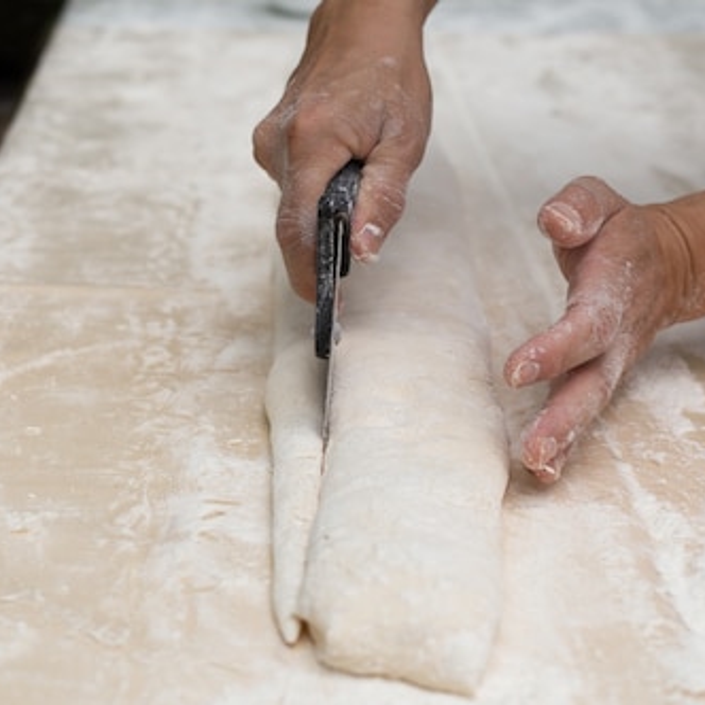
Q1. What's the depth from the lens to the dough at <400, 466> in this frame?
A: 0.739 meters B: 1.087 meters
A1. B

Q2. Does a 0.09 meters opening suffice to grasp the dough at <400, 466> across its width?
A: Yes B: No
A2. B

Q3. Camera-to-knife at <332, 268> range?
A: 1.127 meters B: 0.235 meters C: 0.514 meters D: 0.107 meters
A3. A

